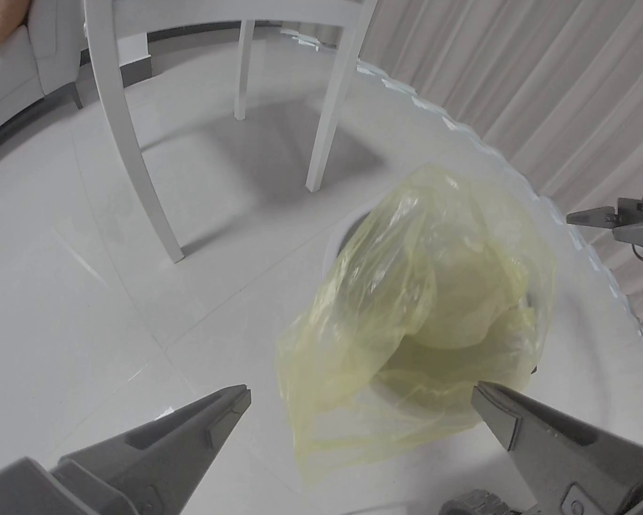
The camera sees the point at 203,280 at a depth of 414 millimeters.
The point at 462,101 sits 1016 millimeters from the camera.
The camera is separated from the point at 291,249 by 482 millimeters.
The point at 143,244 is at a depth of 424 millimeters.
Looking through the camera, the point at 435,484 is about 284 millimeters away.
